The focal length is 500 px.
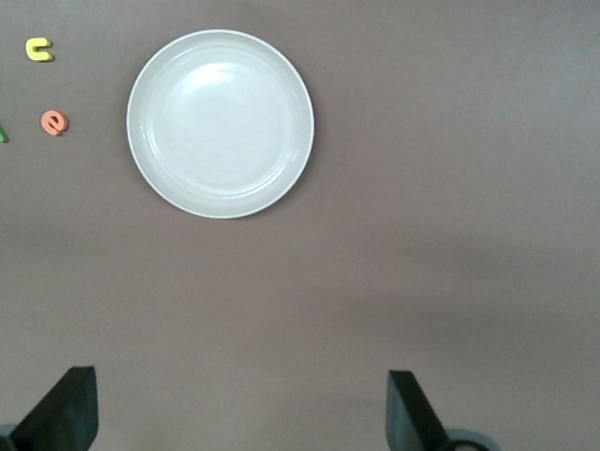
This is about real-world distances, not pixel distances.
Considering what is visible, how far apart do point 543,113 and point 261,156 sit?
312 millimetres

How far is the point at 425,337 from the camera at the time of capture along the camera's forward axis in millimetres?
607

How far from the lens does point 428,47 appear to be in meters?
0.523

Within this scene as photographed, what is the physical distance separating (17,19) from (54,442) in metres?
0.534

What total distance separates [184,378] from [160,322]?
3.13 inches

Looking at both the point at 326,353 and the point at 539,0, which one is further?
the point at 326,353

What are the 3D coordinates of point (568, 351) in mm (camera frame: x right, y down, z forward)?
(324, 152, 614)

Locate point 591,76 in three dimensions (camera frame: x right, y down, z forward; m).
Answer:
(0.313, -0.161, 0.533)

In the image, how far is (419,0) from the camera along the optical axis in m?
0.511

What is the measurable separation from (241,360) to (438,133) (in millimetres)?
355

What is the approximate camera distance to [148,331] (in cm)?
60.2

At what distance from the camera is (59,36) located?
0.513 m

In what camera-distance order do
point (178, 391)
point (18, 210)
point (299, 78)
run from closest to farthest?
point (299, 78) → point (18, 210) → point (178, 391)

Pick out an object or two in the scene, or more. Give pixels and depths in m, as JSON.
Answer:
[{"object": "beige plate", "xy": [218, 123], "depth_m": 0.534}]

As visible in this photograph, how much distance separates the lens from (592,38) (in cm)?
52.4

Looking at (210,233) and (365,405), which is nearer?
(210,233)

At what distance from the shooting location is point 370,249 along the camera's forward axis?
1.899 ft

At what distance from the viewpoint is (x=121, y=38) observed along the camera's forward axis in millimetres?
515
